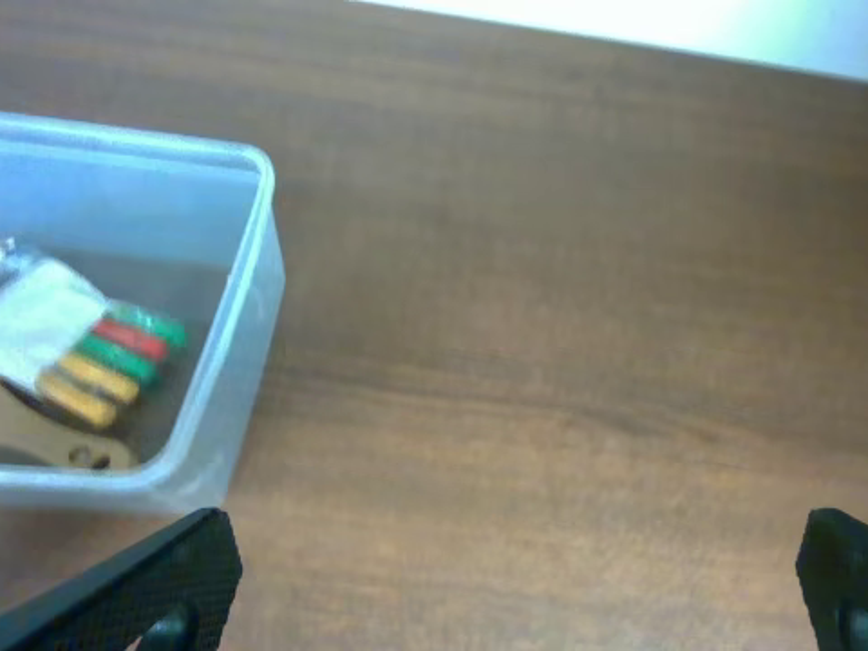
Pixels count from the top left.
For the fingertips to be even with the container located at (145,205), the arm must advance 10 in.
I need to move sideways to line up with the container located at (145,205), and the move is 9 in to the left.
